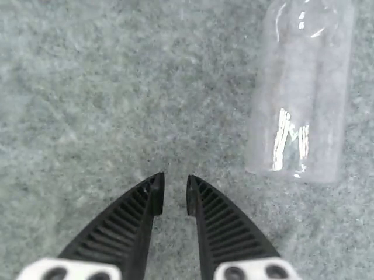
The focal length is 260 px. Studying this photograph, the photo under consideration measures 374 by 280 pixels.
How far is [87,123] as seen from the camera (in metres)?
0.126

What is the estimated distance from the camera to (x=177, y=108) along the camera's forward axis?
0.136 m

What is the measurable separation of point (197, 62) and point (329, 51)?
0.268 feet

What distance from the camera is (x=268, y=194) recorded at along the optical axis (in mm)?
145

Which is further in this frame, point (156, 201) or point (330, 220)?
point (330, 220)

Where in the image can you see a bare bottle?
(301, 99)

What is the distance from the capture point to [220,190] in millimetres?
140

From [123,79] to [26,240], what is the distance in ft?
0.285

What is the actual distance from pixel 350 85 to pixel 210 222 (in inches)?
4.97

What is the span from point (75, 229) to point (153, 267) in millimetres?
42

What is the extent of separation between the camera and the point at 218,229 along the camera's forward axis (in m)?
0.095

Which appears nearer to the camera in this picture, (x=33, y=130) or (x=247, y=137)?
(x=33, y=130)

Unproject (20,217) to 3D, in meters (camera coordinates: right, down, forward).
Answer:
(-0.077, 0.035, 0.119)

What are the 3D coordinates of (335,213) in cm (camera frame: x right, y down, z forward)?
(8.3, 4.3, 15.4)

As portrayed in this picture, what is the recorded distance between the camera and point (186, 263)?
0.439ft

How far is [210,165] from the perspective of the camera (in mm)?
139

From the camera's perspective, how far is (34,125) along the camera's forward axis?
0.122 m
